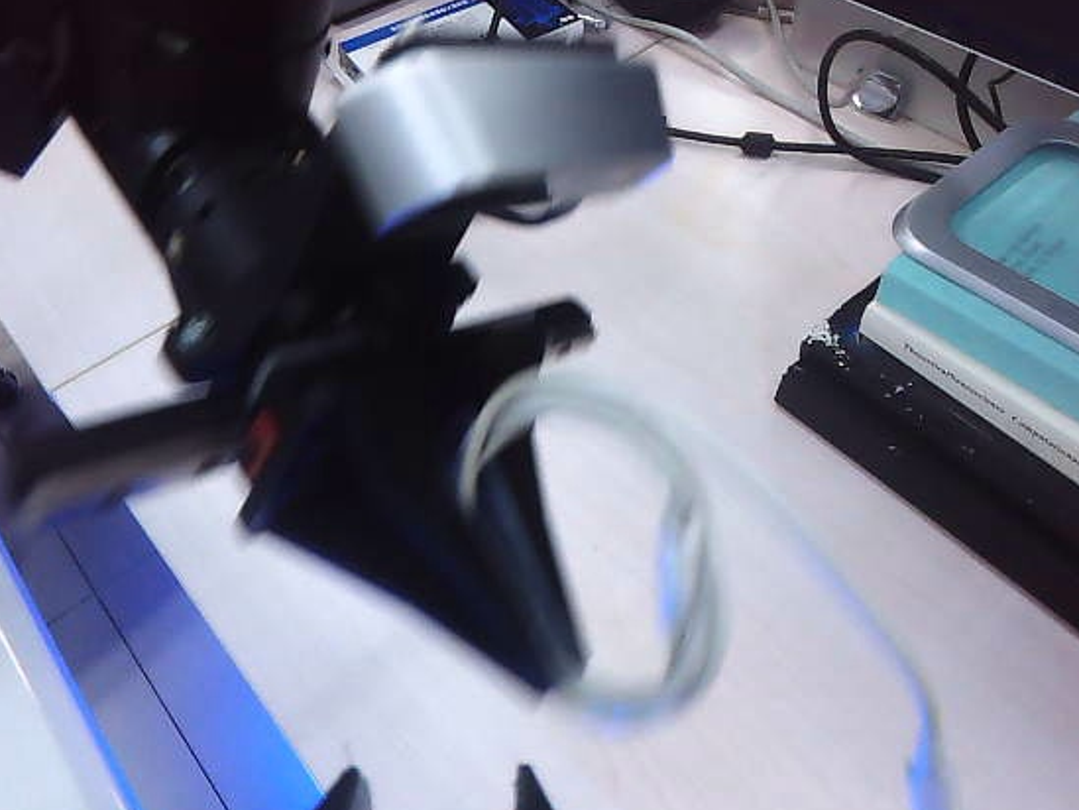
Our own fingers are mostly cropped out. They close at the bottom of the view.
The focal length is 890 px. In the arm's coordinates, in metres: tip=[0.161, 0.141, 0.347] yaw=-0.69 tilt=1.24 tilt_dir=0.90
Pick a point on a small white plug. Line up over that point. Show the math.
Small white plug: at (930, 787)
Spot straight below the gripper: below the picture
Offset right in the picture ≈ 0.164 m
Offset up in the picture ≈ 0.100 m
Picture right, in the arm's axes = (cos(yaw), sin(yaw)) = (cos(-0.69), sin(-0.69)) = (0.771, -0.637)
Picture up, in the arm's axes = (-sin(yaw), cos(yaw)) = (0.637, 0.771)
Move = offset right × picture right + offset up × picture up = 0.164 × (0.771, -0.637) + 0.100 × (0.637, 0.771) = (0.190, -0.027) m
New position = tip + move = (0.161, 0.141) + (0.190, -0.027) = (0.351, 0.114) m
Length of the move = √(0.190² + (-0.027)²) = 0.192 m
Lined up already (within 0.02 m)? 0.192 ≥ 0.02, so no
